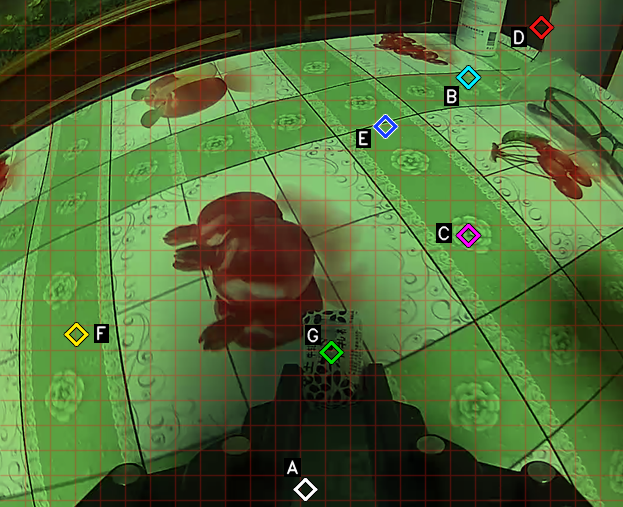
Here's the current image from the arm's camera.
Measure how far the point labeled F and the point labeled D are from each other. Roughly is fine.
roughly 1582 millimetres
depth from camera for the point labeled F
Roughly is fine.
roughly 140 millimetres
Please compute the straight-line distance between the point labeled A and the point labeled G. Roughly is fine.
roughly 47 millimetres
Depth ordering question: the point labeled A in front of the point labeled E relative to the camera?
yes
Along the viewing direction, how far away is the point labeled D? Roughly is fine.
roughly 995 millimetres
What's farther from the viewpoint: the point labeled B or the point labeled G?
the point labeled B
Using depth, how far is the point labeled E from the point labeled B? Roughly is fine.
roughly 127 millimetres
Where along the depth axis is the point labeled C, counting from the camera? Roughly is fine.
roughly 165 millimetres
